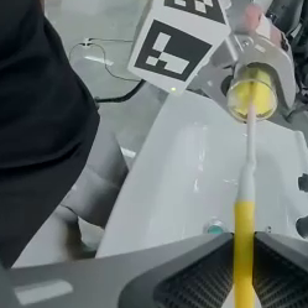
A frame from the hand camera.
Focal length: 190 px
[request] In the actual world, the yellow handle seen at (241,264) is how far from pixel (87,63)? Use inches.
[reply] 78 inches.
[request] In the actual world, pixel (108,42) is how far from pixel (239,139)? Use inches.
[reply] 80 inches.
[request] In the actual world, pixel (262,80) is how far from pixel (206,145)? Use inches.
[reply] 10 inches.
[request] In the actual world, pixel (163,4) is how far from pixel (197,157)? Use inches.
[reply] 12 inches.
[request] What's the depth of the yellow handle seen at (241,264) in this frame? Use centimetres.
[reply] 9 centimetres.
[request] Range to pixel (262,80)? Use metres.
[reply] 0.15 metres.
